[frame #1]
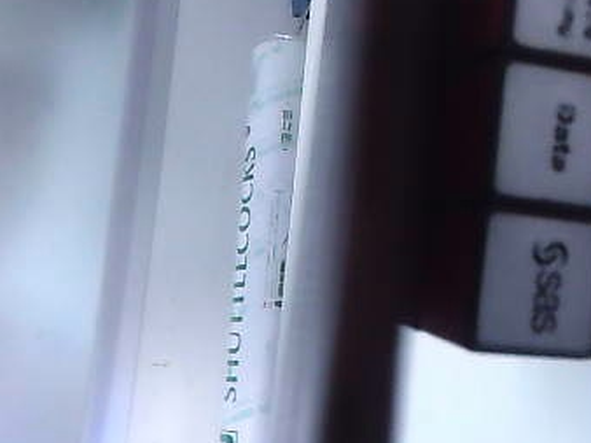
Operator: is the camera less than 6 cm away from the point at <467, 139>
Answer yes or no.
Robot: No
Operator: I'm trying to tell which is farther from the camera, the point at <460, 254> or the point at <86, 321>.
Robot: The point at <86, 321>
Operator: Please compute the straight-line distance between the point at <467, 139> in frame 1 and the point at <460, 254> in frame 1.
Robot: Around 1.5 cm
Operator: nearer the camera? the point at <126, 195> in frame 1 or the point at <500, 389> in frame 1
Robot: The point at <500, 389> in frame 1
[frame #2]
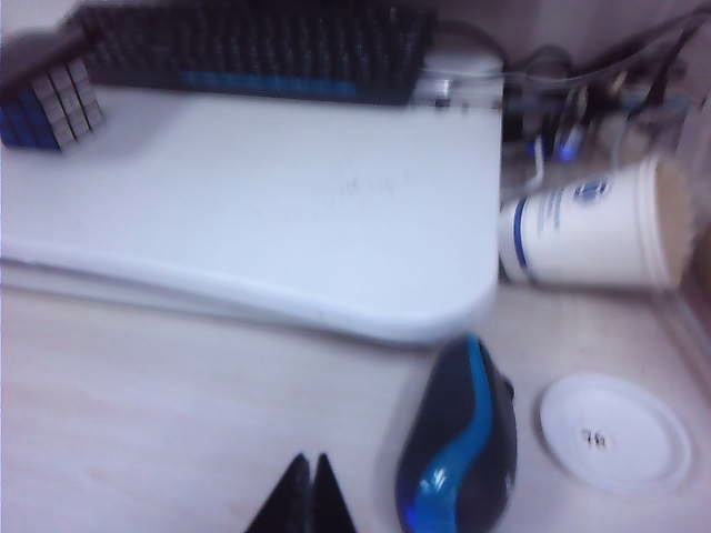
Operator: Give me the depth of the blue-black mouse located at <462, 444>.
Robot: Around 19.3 cm
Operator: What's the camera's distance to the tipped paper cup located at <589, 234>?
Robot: Around 29.1 cm
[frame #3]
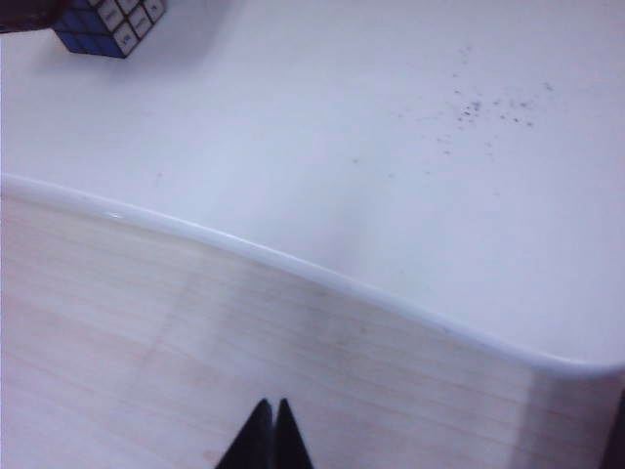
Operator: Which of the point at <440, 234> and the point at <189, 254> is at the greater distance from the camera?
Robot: The point at <189, 254>
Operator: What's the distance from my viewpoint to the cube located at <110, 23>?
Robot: Around 30.1 cm
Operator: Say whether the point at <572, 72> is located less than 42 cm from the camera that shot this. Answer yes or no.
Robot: Yes
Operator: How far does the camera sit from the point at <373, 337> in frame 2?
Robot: Around 25.6 cm
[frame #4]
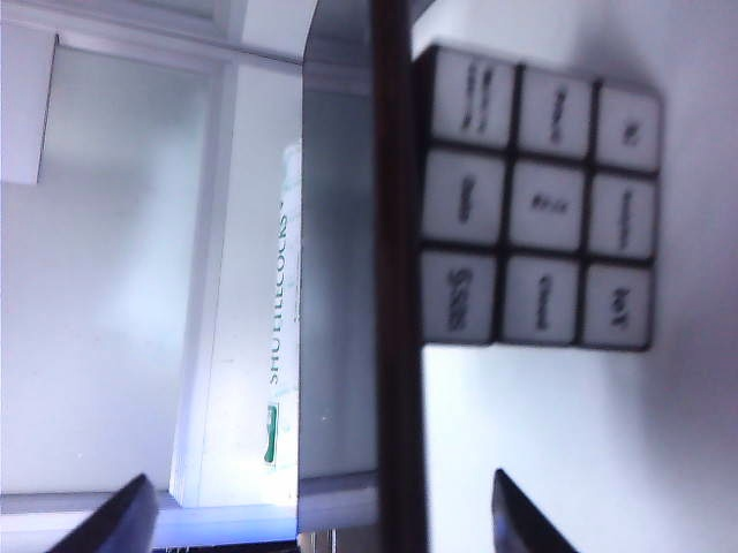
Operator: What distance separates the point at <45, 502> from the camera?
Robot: Around 59.7 cm
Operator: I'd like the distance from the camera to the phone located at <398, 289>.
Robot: Around 8.7 cm
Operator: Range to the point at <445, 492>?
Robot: Around 20.5 cm
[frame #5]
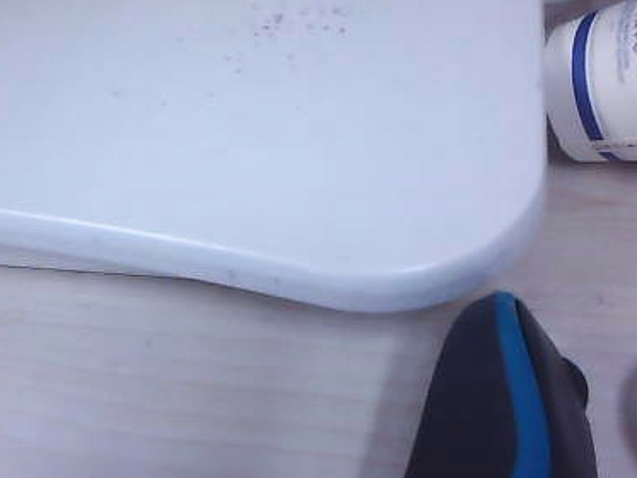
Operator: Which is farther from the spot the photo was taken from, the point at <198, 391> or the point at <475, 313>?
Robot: The point at <198, 391>
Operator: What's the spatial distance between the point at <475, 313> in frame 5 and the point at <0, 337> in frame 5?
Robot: Around 17.9 cm
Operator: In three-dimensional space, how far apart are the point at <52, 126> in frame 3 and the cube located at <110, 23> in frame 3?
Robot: Around 7.9 cm
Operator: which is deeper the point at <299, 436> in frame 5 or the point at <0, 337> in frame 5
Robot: The point at <0, 337> in frame 5
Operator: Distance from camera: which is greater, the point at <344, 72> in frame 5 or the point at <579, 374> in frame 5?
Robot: The point at <344, 72> in frame 5
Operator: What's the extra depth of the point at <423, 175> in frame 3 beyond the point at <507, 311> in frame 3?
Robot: Around 4.3 cm
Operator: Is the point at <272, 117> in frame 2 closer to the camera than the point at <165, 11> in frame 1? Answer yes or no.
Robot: Yes
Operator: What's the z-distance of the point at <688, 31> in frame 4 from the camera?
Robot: Around 11.4 cm
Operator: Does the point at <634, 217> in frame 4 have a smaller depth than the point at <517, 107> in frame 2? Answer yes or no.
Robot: Yes
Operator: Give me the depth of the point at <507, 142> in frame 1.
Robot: Around 9.8 cm
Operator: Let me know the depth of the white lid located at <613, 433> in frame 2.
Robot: Around 25.4 cm
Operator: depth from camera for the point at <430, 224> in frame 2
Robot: Around 30.7 cm
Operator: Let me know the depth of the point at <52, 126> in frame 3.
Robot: Around 29.6 cm
